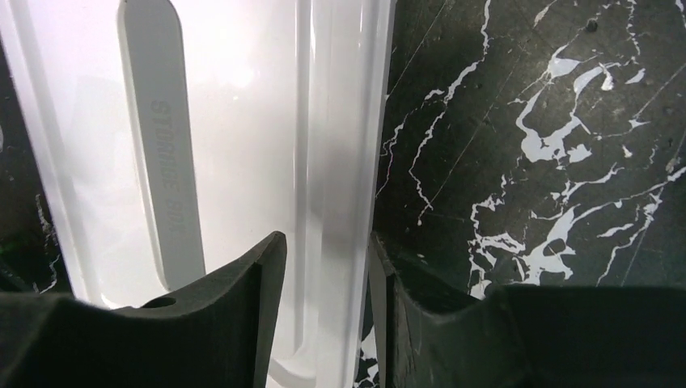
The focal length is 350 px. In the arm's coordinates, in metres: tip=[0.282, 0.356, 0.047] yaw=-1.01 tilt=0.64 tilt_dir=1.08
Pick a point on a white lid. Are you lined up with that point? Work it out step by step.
White lid: at (286, 64)
Going straight down, the gripper lands at: (341, 221)
Gap right in the picture ≈ -0.025 m
Gap up in the picture ≈ 0.070 m
Picture right, in the arm's axes = (cos(yaw), sin(yaw)) = (cos(-1.01), sin(-1.01)) = (0.532, -0.847)
Picture up, in the arm's axes = (-sin(yaw), cos(yaw)) = (0.847, 0.532)
Move = gap right × picture right + gap up × picture up = -0.025 × (0.532, -0.847) + 0.070 × (0.847, 0.532) = (0.046, 0.058) m
Goal = tip + move = (0.282, 0.356) + (0.046, 0.058) = (0.328, 0.414) m
Length of the move = √(0.046² + 0.058²) = 0.074 m
Lined up (within 0.02 m)? 0.074 ≥ 0.02, so no
